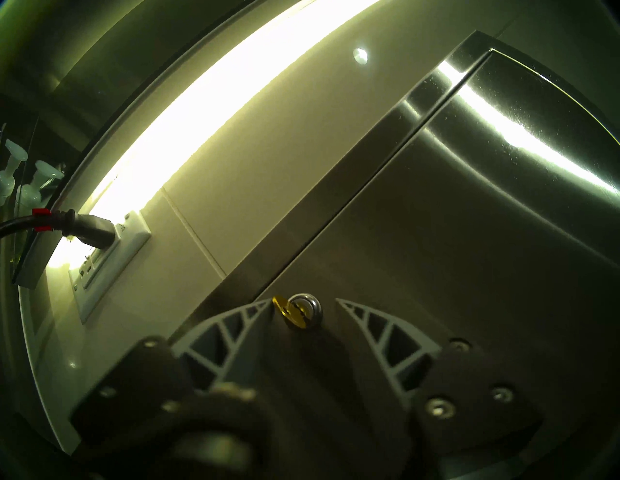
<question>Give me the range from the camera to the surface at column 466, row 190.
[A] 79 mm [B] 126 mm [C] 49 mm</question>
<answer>[B]</answer>
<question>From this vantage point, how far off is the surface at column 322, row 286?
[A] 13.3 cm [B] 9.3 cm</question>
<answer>[A]</answer>
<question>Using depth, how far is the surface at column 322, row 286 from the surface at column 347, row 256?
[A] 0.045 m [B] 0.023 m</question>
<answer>[B]</answer>
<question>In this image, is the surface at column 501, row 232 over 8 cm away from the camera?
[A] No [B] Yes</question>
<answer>[B]</answer>
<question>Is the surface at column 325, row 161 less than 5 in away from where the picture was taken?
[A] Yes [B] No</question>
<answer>[B]</answer>
